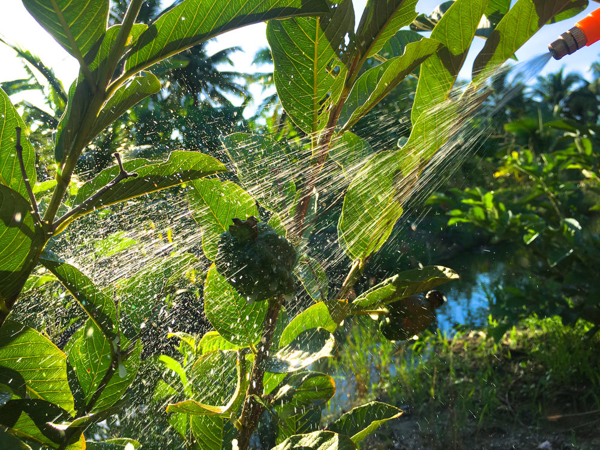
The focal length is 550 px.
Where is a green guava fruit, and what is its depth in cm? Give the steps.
Pixel: (256, 260)
Opposite edges: (228, 230), (288, 293)
Size in pixels = sqrt((288 - 228)^2 + (293 - 230)^2) = 87 px
Real size: about 6.8 cm
Depth = focal length * real size / size in pixels = 550 * 6.8 / 87 = 43.0 cm
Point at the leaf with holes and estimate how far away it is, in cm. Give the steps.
Pixel: (145, 179)
Opposite edges: (74, 200), (216, 159)
Size in pixels = sqrt((216 - 74)^2 + (200 - 159)^2) = 148 px
Real size: about 12.8 cm
Depth = focal length * real size / size in pixels = 550 * 12.8 / 148 = 47.6 cm
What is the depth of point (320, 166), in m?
0.535
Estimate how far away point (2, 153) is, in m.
0.427
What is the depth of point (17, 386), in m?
0.439
